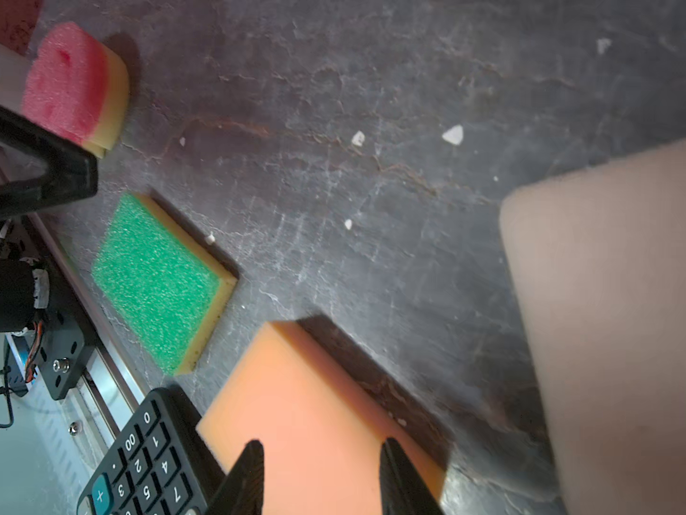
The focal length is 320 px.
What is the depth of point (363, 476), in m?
0.127
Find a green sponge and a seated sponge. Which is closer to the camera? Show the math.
Green sponge: pixel (165, 283), depth ~ 20.8 cm
Seated sponge: pixel (77, 86), depth ~ 25.1 cm
Compare the depths: 20.8 < 25.1
Closer to the camera: green sponge
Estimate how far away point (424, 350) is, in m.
0.149
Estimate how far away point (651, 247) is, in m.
0.096
